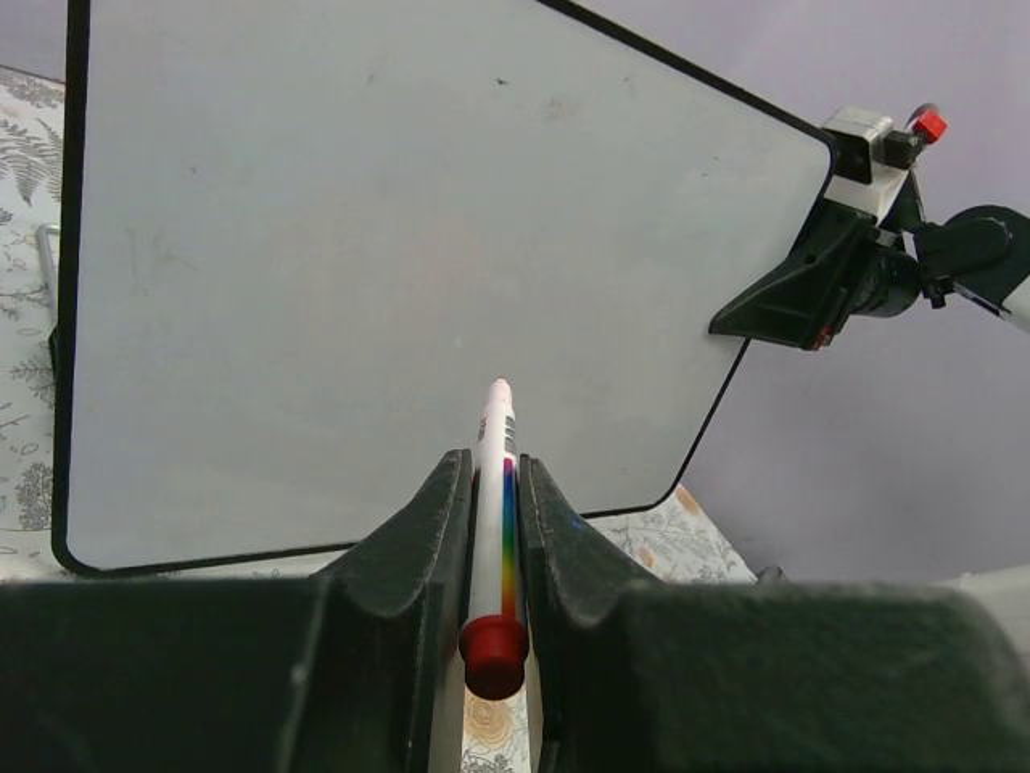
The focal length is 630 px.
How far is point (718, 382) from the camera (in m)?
0.472
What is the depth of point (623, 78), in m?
0.291
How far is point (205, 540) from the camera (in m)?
0.290
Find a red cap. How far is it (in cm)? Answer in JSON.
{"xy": [494, 640], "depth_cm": 8.6}
